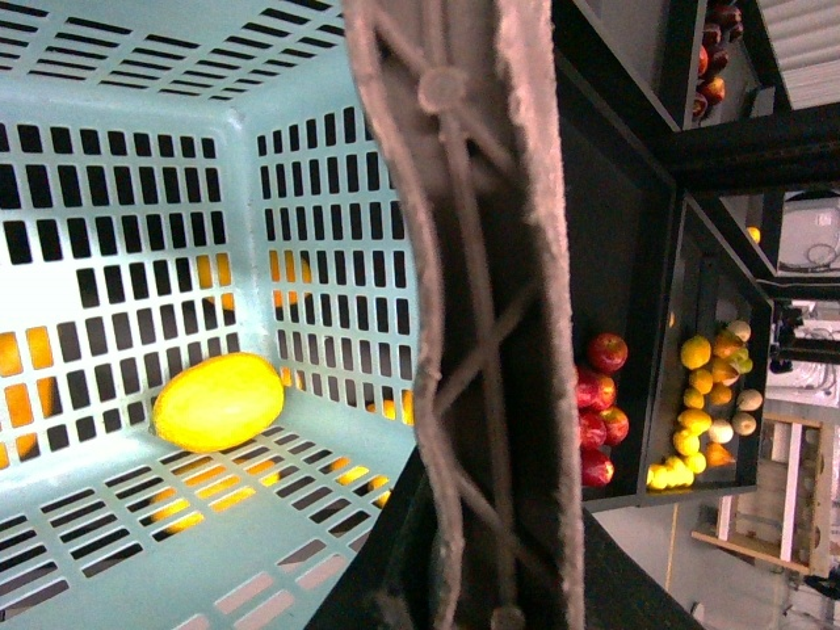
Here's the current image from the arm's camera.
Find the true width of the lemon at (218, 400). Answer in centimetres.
5.5cm.
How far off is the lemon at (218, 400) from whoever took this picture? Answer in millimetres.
307mm.
